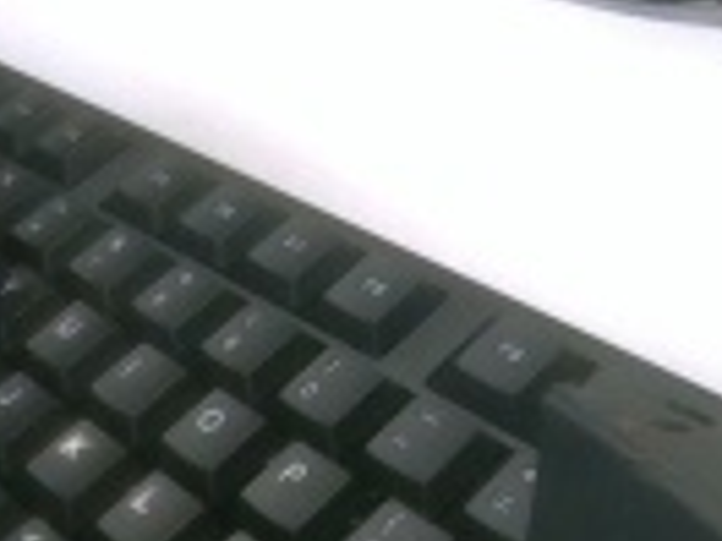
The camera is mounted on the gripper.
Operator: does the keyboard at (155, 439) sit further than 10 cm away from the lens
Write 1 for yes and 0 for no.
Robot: 1
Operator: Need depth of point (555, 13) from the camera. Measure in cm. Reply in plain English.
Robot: Point (555, 13) has a depth from the camera of 32.2 cm.
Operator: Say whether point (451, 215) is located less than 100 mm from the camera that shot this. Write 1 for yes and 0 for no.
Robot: 0
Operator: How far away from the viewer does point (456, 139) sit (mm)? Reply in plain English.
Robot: Relative to the camera, point (456, 139) sits at a depth of 287 mm.
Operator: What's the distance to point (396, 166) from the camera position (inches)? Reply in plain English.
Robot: The distance between the lens and point (396, 166) is 11.1 in.
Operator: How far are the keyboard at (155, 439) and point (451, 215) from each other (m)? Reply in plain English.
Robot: The segment joining the keyboard at (155, 439) and point (451, 215) has a length of 0.094 m.
